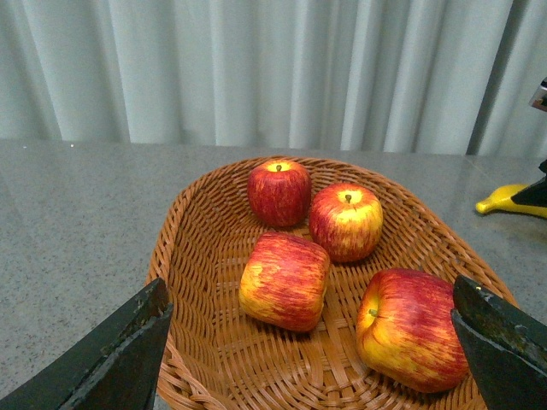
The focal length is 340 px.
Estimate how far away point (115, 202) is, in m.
0.456
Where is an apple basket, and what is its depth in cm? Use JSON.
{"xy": [226, 359], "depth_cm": 23.6}
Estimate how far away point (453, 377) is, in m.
0.185
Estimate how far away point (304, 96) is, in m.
0.615
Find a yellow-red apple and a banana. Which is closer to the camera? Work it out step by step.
Yellow-red apple: at (346, 215), depth ≈ 29.8 cm
Banana: at (500, 201), depth ≈ 44.1 cm
Compare the depths: 29.8 < 44.1
Answer: yellow-red apple
